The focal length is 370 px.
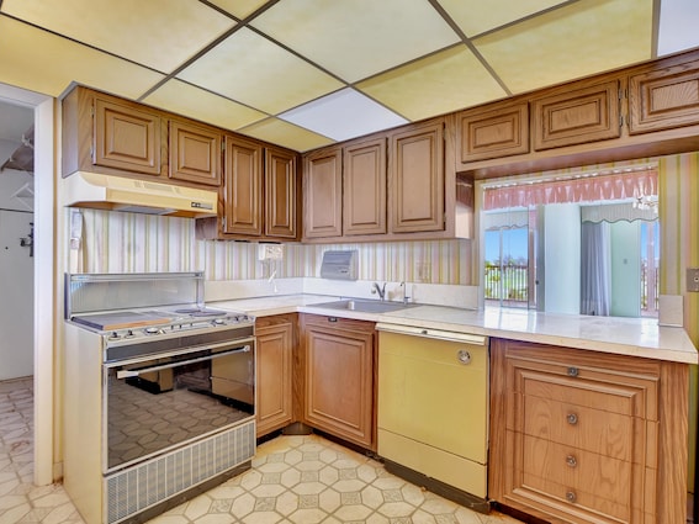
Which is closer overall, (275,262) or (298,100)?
(298,100)

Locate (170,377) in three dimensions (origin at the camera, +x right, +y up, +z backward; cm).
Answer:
(-95, -62, -198)

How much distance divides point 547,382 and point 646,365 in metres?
0.40

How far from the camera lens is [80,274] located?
7.55 ft

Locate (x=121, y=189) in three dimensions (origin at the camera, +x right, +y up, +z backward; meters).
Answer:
(-1.24, 0.40, -2.05)

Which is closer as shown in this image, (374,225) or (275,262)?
(374,225)

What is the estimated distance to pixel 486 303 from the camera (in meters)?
2.63

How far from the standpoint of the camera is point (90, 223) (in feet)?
7.80

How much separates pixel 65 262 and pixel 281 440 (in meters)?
1.83

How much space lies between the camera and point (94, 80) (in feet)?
6.66

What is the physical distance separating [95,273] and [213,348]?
3.10 feet

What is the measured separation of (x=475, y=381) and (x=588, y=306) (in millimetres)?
1044

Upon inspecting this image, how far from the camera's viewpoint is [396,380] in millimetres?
2214

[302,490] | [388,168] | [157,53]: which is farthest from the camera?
[388,168]

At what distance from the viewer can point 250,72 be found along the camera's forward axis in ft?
6.23

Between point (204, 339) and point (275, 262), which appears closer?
point (204, 339)

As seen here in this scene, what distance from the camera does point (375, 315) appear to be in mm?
2319

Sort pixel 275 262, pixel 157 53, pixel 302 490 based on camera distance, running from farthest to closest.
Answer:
1. pixel 275 262
2. pixel 302 490
3. pixel 157 53

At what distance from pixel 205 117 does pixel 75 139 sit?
74cm

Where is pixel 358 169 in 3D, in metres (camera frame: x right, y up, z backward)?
(0.07, 0.72, -2.86)

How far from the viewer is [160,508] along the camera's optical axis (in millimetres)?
1949

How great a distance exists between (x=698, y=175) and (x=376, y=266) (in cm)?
211

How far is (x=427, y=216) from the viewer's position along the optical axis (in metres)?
2.46
